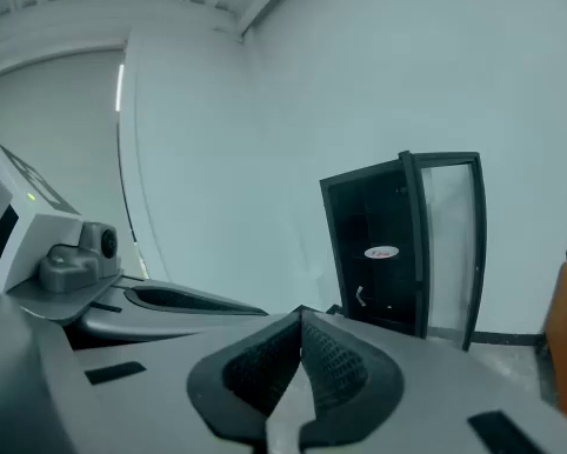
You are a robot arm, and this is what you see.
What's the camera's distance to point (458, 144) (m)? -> 0.549 m
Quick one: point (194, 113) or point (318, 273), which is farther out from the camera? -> point (318, 273)
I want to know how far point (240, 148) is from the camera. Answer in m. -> 1.268 m
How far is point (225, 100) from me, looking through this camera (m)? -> 1.178 m
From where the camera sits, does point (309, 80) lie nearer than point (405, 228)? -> no
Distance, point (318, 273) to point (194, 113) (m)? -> 1.533 m
